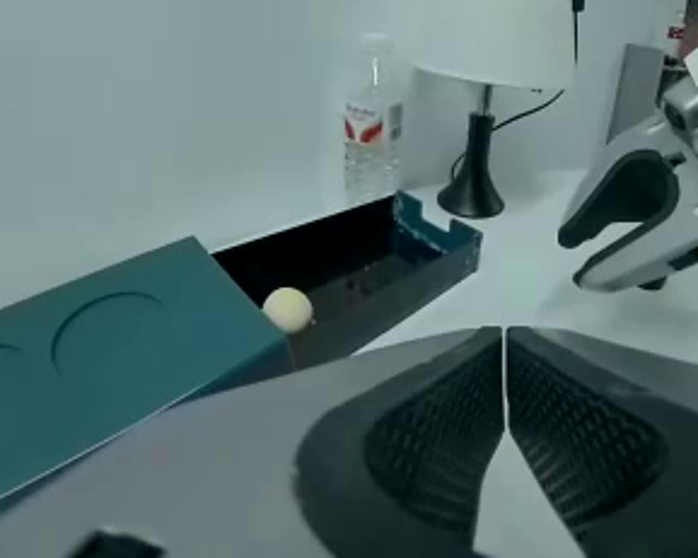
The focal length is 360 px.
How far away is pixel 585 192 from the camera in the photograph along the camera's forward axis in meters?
0.208

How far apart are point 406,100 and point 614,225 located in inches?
13.90

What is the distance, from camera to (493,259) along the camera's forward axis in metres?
0.395

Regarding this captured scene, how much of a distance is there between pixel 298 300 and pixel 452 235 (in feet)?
0.616

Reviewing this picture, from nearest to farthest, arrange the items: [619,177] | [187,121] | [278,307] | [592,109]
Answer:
[619,177] → [278,307] → [187,121] → [592,109]

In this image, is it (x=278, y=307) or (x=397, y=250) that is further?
(x=397, y=250)

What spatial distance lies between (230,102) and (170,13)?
0.103 metres

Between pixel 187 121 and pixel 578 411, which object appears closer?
pixel 578 411

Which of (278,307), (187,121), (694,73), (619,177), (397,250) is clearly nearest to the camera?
(694,73)

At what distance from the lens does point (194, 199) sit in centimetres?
39.6

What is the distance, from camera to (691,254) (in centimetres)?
14.4

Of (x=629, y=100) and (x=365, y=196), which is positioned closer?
(x=365, y=196)

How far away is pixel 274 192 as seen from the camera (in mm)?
440

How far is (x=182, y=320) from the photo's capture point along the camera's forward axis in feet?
0.837

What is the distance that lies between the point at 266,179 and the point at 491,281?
0.895 ft

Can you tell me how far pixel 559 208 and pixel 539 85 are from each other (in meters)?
0.235

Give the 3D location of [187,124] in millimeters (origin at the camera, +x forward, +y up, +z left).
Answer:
(350, 137, 166)

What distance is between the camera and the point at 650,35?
2.616 feet

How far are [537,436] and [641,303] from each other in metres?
0.328

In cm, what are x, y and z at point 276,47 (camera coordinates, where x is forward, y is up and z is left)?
(34.3, 22.8, 9.1)

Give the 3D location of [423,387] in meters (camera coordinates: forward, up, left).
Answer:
(0.079, -0.023, -0.014)

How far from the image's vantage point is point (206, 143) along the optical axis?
0.370 meters

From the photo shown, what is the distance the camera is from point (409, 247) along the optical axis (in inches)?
17.33
